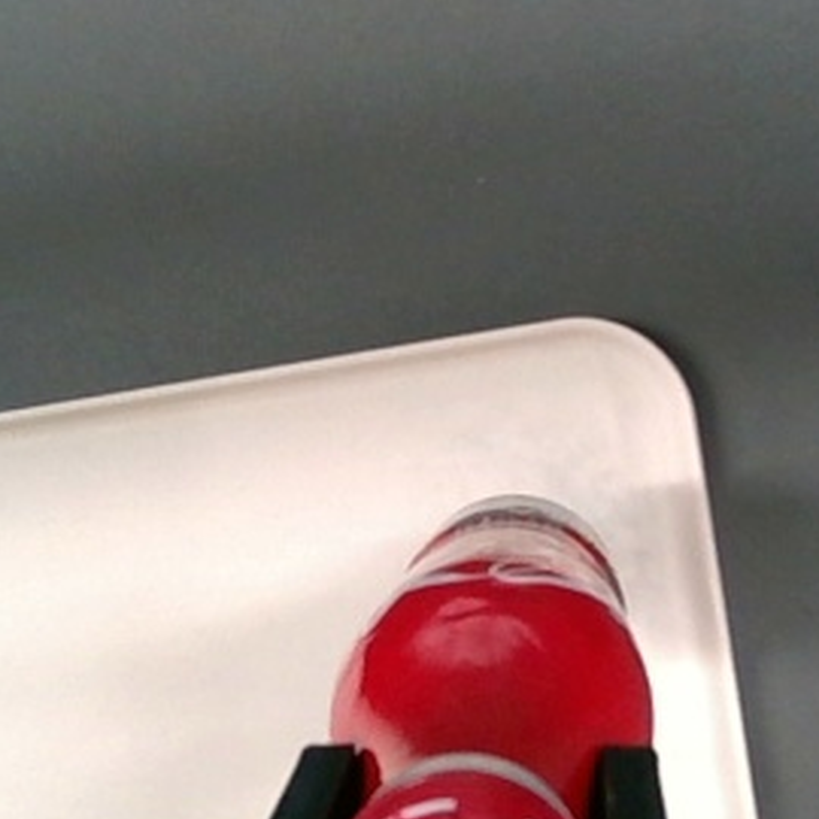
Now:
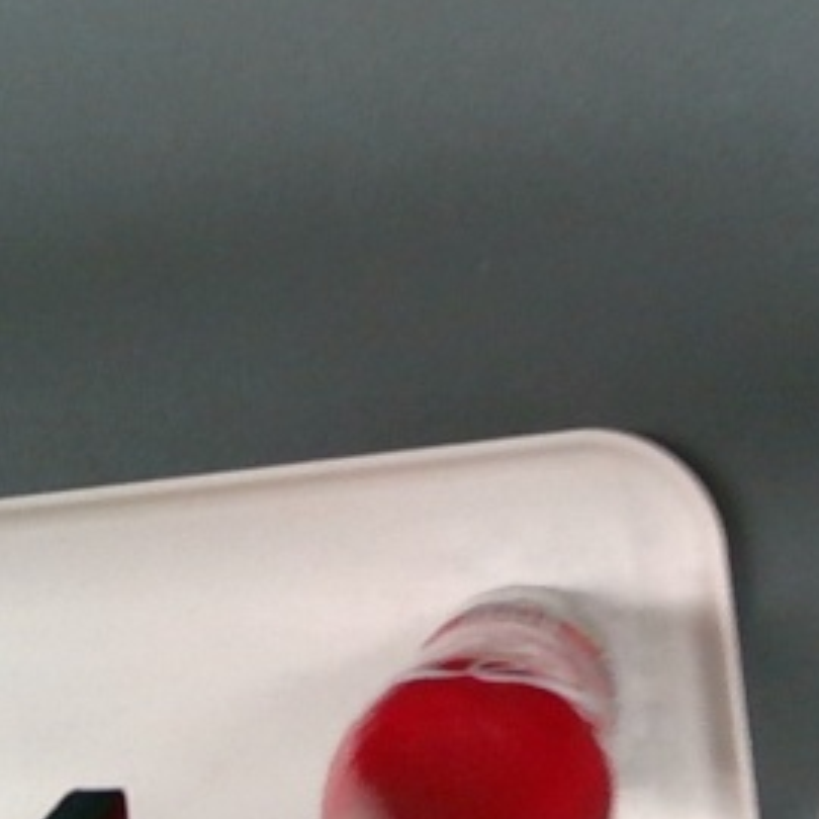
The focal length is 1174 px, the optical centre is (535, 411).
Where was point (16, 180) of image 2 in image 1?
[71, 125]
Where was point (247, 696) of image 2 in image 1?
[294, 559]
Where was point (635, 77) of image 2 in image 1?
[604, 7]
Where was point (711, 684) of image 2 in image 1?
[689, 533]
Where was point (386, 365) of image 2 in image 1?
[399, 271]
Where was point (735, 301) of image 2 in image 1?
[699, 202]
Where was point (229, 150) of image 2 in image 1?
[252, 89]
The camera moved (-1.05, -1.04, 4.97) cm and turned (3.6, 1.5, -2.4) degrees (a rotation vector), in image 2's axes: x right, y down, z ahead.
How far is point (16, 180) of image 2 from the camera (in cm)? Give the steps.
Same point in image 1: (71, 125)
Lens distortion: small
Without the rotation = (71, 125) rotated by (-3.6, -1.5, 2.4) degrees = (53, 180)
Disparity in x = 53 − 16 = 37 px
Pixels from centre = 53 − 535 = -482 px
Depth = (focal length × move right − pixels from centre × move ahead) / disparity = (1174 × (-1.05) − (-482) × 4.97) / 37 = (-1232.7 − (-2395.54)) / 37 = 1162.84 / 37 = 31.4 cm
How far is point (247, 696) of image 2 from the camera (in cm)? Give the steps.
Same point in image 1: (294, 559)
Lens distortion: small
Without the rotation = (294, 559) rotated by (-3.6, -1.5, 2.4) degrees = (252, 625)
Disparity in y = 625 − 696 = -71 px
Pixels from centre = 625 − 411 = 214 px
Depth = (focal length × move down − pixels from centre × move ahead) / disparity = (1174 × (-1.04) − 214 × 4.97) / (-71) = (-1220.96 − 1063.58) / (-71) = -2284.54 / (-71) = 32.2 cm
